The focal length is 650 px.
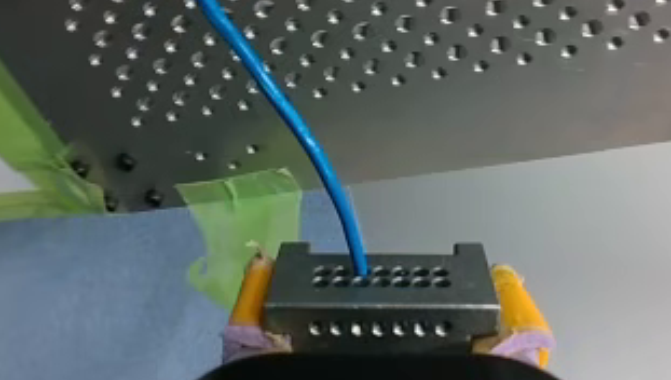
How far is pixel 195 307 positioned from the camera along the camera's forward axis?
1.872 feet

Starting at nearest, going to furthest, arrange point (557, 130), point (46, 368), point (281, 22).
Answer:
point (281, 22), point (557, 130), point (46, 368)

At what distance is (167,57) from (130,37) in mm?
18

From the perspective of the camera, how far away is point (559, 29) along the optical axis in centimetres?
28.6

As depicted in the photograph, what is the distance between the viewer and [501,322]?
4.53 inches

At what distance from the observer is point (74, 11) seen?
0.303m

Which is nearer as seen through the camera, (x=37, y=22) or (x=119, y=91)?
(x=37, y=22)

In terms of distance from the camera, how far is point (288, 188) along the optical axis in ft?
1.246

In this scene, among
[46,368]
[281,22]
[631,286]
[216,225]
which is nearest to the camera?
[281,22]

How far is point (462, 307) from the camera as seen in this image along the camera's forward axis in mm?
111

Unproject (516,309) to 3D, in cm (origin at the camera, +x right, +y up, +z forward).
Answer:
(3.4, -2.2, 11.9)

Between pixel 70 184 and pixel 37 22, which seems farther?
pixel 70 184

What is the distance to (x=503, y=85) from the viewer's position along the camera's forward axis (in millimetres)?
311

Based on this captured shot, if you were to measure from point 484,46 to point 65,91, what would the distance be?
210 millimetres

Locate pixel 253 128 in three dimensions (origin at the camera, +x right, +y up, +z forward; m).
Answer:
(-0.043, 0.033, 0.347)

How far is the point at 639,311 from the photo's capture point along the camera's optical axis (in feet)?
2.112

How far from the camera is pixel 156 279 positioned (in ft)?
1.838

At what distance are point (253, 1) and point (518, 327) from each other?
21.7 cm

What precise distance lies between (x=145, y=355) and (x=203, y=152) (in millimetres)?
290

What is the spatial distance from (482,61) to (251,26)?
4.32 inches

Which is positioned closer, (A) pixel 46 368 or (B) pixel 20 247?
(B) pixel 20 247

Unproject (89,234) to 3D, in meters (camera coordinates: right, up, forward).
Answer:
(-0.200, -0.036, 0.545)

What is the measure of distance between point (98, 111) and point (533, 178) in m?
0.371
